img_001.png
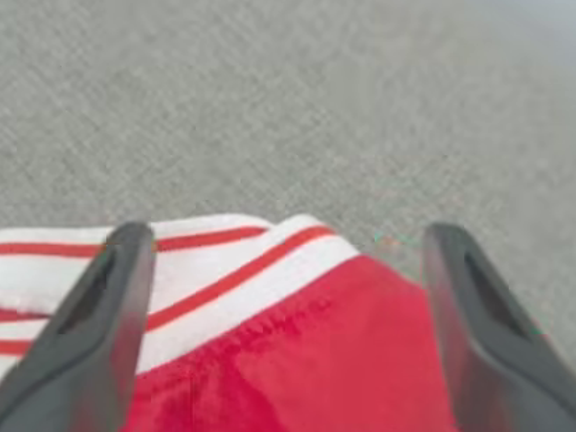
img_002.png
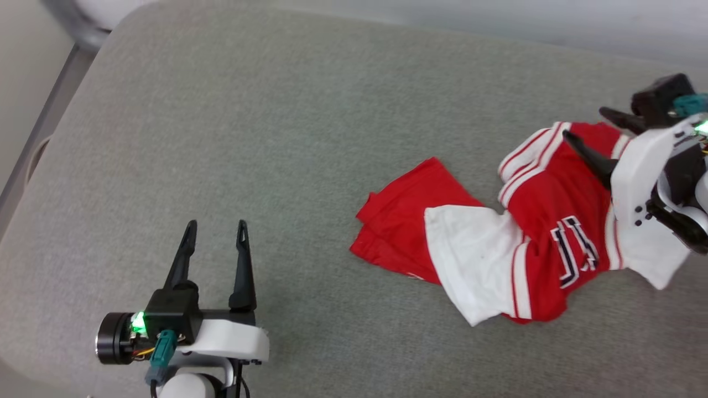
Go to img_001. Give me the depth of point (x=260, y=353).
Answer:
around 15.5 cm
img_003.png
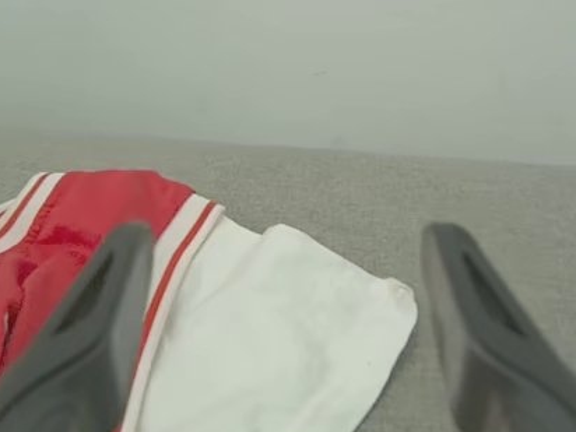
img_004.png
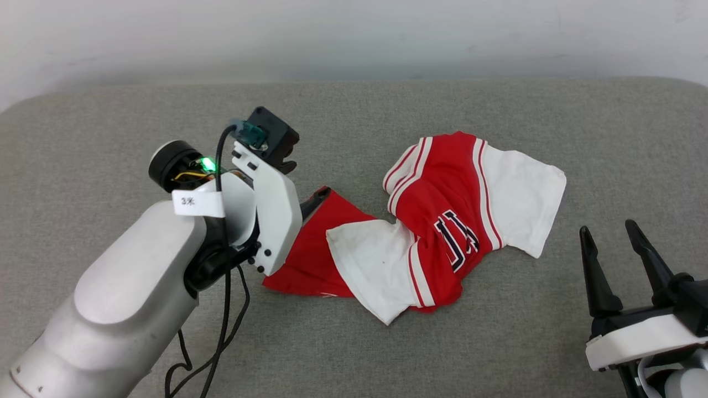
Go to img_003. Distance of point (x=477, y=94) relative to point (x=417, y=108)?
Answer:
around 5.4 cm
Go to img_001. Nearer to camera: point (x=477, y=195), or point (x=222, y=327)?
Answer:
point (x=222, y=327)
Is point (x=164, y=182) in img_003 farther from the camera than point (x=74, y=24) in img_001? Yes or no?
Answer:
yes
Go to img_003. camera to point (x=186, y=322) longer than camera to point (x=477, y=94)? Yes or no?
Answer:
no
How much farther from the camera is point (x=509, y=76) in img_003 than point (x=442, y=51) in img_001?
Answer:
33.7 cm
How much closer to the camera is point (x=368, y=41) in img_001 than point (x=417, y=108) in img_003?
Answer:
37.1 cm
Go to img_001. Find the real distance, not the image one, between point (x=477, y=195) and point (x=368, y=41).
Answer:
around 7.1 cm
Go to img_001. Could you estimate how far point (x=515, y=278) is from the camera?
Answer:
around 20.3 cm
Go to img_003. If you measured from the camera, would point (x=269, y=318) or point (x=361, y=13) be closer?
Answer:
point (x=269, y=318)
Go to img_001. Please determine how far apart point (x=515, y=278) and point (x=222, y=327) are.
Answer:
around 9.3 cm
